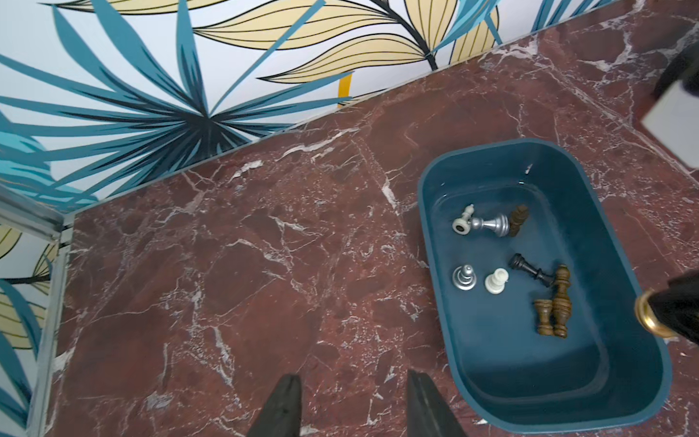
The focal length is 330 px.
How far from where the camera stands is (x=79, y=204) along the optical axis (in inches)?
21.08

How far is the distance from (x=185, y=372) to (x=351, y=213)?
25.8 cm

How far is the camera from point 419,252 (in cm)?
38.7

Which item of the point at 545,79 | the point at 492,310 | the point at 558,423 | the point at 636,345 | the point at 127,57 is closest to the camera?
the point at 558,423

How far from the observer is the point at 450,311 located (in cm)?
35.0

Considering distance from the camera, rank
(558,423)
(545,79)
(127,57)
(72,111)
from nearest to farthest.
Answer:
(558,423) < (127,57) < (72,111) < (545,79)

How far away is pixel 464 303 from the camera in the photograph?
13.86 inches

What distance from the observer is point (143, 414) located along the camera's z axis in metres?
0.374

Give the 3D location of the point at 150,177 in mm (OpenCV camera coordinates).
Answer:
(-325, -64, 533)

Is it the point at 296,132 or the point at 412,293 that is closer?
the point at 412,293

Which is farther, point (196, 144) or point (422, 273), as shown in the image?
point (196, 144)

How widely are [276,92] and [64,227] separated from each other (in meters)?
0.405

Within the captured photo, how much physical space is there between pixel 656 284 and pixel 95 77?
2.140 feet

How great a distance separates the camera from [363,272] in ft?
1.279

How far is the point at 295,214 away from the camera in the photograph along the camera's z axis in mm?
438

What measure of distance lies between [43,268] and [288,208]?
0.419 metres

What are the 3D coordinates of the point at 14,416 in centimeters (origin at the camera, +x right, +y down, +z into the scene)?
(-43.1, 23.7, 43.4)

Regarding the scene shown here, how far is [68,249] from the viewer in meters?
0.506

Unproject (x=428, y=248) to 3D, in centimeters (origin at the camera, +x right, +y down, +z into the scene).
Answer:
(7.7, 2.7, 31.9)

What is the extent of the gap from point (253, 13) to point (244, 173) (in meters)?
0.201

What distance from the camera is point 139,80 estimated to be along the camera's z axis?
399 millimetres

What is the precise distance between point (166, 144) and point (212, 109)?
9.2 cm

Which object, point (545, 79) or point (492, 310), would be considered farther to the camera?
point (545, 79)
